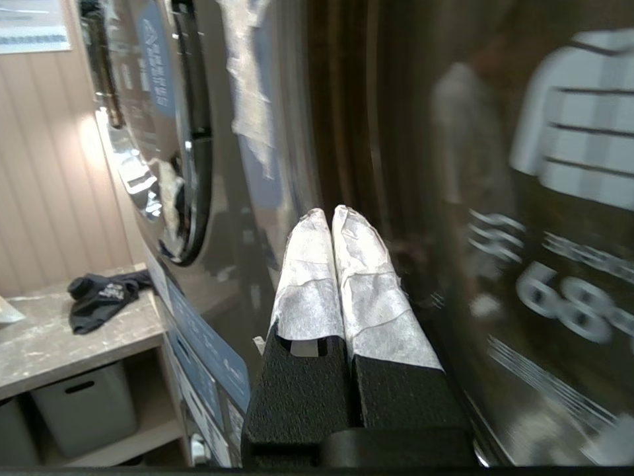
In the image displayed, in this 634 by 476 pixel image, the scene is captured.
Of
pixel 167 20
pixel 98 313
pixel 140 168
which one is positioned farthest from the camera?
pixel 98 313

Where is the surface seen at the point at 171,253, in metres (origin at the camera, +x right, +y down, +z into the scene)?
(-0.211, 0.022, 0.610)

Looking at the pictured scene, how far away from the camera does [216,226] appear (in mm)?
429

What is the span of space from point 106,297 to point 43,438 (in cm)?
46.6

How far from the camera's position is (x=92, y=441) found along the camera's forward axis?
1.264m

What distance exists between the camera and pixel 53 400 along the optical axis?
3.795ft

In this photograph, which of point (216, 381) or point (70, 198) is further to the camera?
point (70, 198)

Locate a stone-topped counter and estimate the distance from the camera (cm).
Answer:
[42, 351], 110.5 cm

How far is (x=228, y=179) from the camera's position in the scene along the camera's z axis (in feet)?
1.249

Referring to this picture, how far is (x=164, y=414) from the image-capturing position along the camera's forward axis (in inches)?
54.01

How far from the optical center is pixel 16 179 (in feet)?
4.076

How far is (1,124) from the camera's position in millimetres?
1179

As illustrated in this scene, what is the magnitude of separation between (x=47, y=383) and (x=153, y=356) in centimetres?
34.6

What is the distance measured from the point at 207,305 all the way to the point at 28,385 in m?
0.822

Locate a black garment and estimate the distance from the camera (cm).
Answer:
(102, 297), 122.3 cm

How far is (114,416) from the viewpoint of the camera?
126.4 centimetres

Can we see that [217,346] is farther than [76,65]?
No

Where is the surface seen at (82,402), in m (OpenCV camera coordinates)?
(-0.675, 0.475, 1.198)

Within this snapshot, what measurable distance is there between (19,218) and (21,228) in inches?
1.32
